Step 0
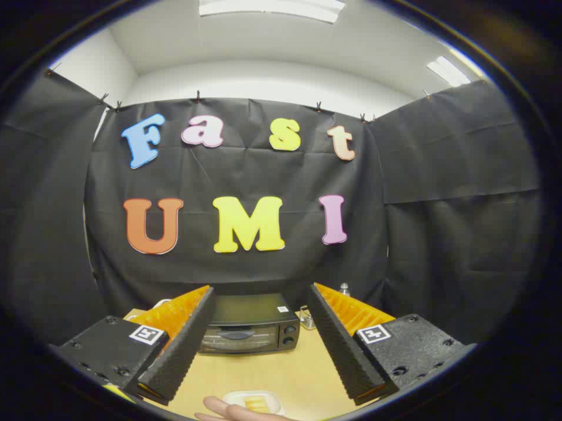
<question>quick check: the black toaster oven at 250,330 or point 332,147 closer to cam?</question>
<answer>The black toaster oven at 250,330.</answer>
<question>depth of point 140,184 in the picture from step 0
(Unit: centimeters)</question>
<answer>79.6 cm.</answer>
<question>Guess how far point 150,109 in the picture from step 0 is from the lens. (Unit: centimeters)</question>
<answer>87.5 cm.</answer>
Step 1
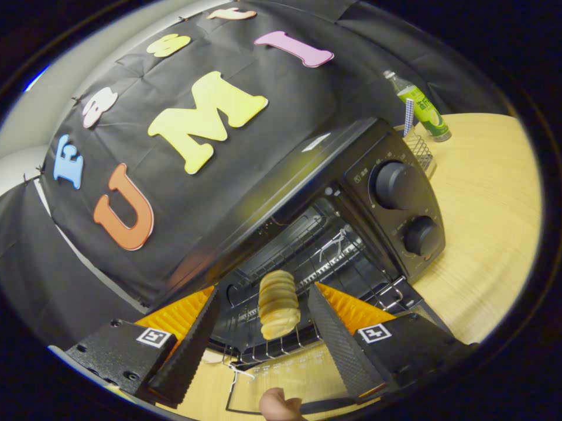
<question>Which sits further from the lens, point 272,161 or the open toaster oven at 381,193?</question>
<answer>Point 272,161.</answer>
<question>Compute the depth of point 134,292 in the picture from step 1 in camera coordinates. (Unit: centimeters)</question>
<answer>57.8 cm.</answer>
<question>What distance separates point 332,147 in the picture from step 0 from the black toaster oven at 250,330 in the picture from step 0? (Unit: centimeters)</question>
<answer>126.3 cm.</answer>
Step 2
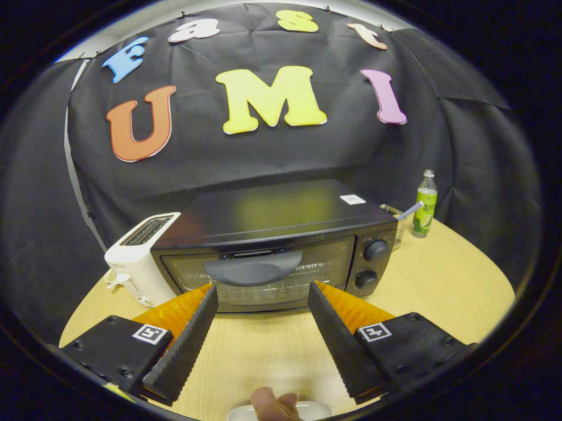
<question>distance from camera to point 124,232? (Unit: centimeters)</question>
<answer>58.6 cm.</answer>
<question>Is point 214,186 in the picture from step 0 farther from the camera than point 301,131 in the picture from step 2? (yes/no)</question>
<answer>Yes.</answer>
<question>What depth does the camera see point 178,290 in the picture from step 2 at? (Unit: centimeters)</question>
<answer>23.0 cm.</answer>
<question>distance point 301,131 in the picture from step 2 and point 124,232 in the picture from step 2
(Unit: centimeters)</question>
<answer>80.3 cm.</answer>
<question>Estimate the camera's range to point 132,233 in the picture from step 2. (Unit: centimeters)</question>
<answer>32.2 cm.</answer>
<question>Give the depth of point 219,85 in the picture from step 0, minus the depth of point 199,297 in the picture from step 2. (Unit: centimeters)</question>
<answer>109.6 cm.</answer>
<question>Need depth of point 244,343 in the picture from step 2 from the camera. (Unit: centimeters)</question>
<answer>22.6 cm.</answer>
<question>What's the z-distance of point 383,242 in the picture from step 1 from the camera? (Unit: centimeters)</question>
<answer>13.0 cm.</answer>
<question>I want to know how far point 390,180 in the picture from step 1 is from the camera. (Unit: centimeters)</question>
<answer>10.3 cm.</answer>
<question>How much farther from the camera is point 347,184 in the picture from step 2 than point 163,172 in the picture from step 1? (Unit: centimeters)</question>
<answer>11.0 cm.</answer>
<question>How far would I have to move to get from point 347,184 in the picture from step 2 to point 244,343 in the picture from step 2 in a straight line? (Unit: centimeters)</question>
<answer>59.9 cm.</answer>
